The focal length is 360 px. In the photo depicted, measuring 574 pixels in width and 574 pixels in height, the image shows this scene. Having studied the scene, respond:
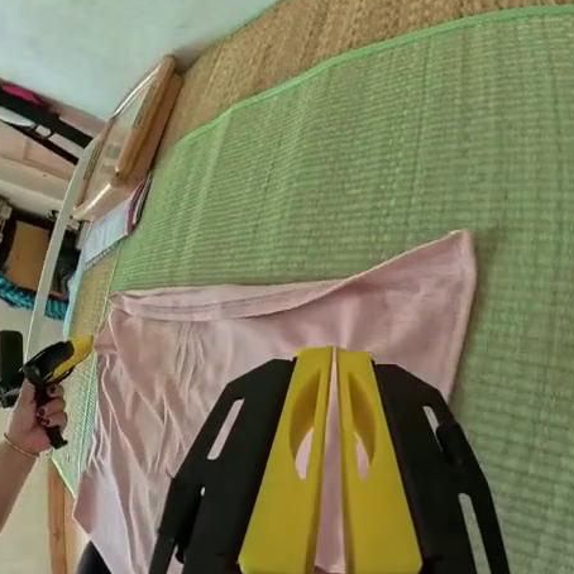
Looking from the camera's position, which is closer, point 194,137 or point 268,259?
point 268,259

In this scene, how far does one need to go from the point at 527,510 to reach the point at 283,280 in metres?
0.293

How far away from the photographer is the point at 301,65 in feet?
1.540

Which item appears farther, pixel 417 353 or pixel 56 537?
pixel 56 537

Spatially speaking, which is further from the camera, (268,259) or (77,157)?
(77,157)

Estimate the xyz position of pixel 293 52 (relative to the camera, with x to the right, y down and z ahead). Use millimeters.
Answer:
(1, -360, 496)

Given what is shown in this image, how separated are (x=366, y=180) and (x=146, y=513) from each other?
20.20 inches

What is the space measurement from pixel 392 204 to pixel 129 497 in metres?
0.549

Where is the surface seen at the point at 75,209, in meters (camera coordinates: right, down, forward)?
(-0.622, -0.249, 0.968)

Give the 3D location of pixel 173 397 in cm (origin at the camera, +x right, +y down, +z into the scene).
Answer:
(-15.2, 13.9, 44.4)

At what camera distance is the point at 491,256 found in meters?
0.224

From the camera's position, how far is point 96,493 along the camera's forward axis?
1.827 ft

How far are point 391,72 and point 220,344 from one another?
0.349 meters

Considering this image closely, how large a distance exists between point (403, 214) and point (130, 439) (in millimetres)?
507

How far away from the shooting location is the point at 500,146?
0.241 m

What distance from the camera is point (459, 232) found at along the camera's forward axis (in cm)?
24.2

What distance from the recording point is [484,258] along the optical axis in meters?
0.227

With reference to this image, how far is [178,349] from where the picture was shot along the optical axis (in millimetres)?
466

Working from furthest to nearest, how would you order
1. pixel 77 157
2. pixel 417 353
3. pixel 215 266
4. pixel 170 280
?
pixel 77 157, pixel 170 280, pixel 215 266, pixel 417 353

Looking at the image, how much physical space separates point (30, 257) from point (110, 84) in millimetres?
1774

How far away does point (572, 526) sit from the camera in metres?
0.130

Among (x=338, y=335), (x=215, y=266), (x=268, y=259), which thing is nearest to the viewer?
(x=338, y=335)

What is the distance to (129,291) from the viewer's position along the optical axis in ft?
2.164
